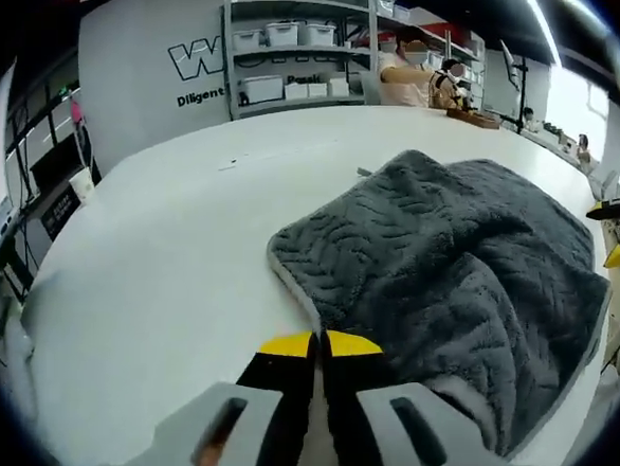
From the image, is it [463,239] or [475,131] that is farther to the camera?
[475,131]

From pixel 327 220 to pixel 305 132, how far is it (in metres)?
0.41

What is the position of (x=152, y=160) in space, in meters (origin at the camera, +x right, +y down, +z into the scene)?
(-0.462, -0.211, 0.512)

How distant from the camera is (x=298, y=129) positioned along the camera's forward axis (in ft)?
1.81

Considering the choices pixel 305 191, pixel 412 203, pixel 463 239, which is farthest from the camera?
pixel 305 191

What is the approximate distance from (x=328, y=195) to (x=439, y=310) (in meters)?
0.19

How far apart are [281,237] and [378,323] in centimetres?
10.5

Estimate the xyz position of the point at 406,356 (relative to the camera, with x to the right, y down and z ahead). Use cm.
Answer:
(5.0, 6.4, 9.5)

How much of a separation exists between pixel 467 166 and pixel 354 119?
1.466 feet

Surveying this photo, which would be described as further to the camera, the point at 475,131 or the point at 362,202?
the point at 475,131

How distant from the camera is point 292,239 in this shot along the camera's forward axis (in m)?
0.18

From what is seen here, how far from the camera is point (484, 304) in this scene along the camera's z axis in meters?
0.10

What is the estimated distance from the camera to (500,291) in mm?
105

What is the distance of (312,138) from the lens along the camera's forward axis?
0.47 meters

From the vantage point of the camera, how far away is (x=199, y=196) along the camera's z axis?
290 millimetres

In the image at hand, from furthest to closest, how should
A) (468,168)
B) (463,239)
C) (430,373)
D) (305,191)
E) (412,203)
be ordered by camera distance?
(468,168) > (305,191) > (412,203) > (463,239) > (430,373)

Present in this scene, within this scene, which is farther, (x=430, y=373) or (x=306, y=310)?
(x=306, y=310)

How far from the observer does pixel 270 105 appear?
1.91 m

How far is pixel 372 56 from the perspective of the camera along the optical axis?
1.81 meters

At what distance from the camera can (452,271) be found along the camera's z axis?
131 mm

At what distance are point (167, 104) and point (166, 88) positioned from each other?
0.19 metres

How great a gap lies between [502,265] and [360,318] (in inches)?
4.75

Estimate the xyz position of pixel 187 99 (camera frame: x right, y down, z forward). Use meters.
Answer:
(-1.352, -1.459, 1.858)
